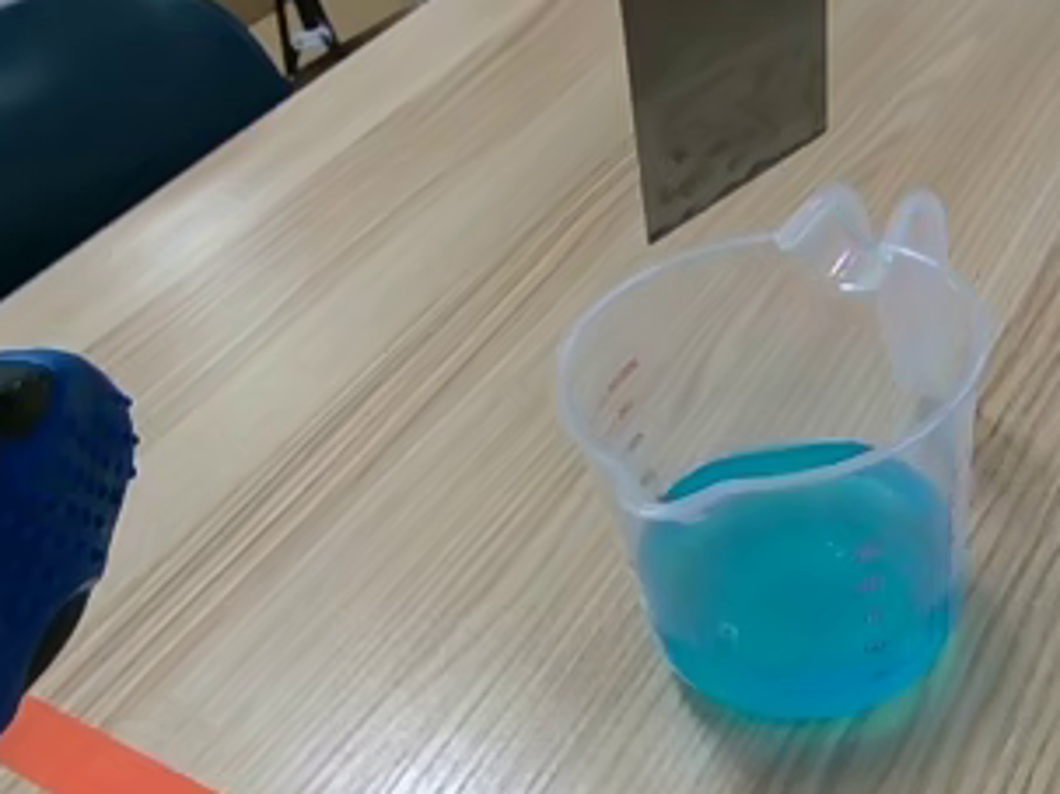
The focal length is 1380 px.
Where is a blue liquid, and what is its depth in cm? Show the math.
Location: (802, 603)
Endpoints: (660, 638), (949, 566)
Apparent size = √((949 − 660)² + (638 − 566)²) = 298 px
Actual size ≈ 6.7 cm
Distance = focal length × actual size / apparent size = 1380 × 6.7 / 298 = 31.0 cm
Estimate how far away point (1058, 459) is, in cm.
37.2
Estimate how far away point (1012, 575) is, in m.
0.343
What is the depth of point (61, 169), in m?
0.656
